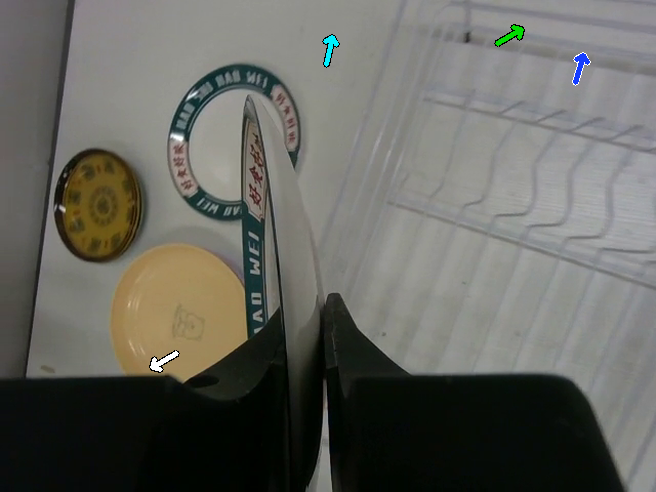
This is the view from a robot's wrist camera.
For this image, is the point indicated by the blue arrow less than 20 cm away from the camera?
no
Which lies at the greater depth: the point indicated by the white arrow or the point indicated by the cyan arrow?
point indicated by the white arrow
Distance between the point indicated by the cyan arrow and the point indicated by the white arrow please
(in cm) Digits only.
44.7
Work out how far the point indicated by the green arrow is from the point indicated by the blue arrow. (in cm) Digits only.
6.1
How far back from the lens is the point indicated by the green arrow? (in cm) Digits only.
37.5
